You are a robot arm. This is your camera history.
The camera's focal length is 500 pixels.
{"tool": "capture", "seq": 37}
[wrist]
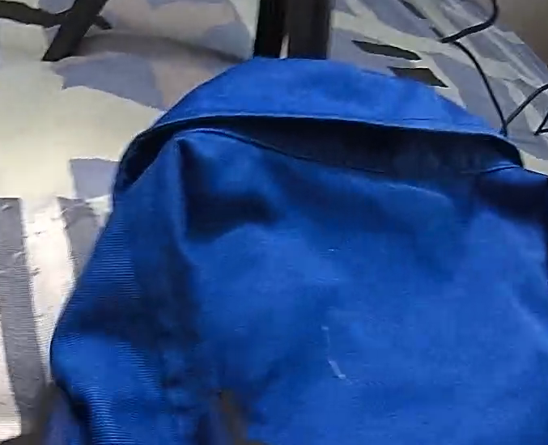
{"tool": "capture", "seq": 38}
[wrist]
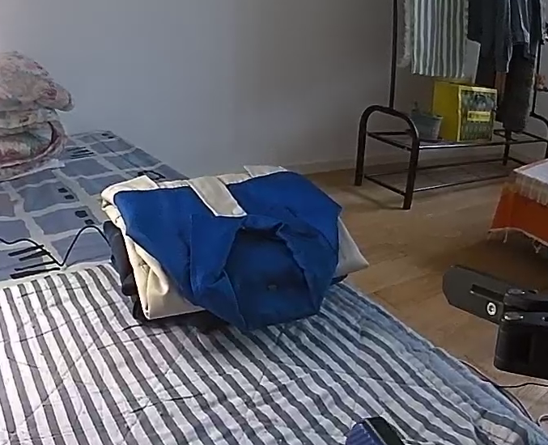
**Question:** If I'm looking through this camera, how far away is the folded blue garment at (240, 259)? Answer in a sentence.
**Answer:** The camera sees the folded blue garment at (240, 259) at a depth of 24.3 inches.

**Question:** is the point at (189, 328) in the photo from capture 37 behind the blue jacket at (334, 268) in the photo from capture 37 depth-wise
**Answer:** no

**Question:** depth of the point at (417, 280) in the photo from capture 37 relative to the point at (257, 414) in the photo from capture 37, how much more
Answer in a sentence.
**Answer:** The distance from the camera to the point at (417, 280) in the photo from capture 37 minus the distance to the point at (257, 414) in the photo from capture 37 comes out to 1.5 inches.

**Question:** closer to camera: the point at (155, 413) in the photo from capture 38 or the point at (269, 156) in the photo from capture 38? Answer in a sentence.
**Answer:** For the point at (155, 413) in the photo from capture 38 versus the point at (269, 156) in the photo from capture 38, closer to the camera is the point at (155, 413) in the photo from capture 38.

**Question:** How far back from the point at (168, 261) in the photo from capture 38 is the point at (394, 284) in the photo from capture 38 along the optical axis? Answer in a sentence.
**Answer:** The camera's distance to the point at (394, 284) in the photo from capture 38 is greater than its distance to the point at (168, 261) in the photo from capture 38 by 32.4 inches.

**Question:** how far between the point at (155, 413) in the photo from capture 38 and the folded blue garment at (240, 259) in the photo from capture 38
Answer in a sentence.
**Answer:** The point at (155, 413) in the photo from capture 38 and the folded blue garment at (240, 259) in the photo from capture 38 are 8.6 inches apart.

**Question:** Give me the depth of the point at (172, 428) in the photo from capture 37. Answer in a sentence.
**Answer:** The point at (172, 428) in the photo from capture 37 has a depth from the camera of 4.1 inches.

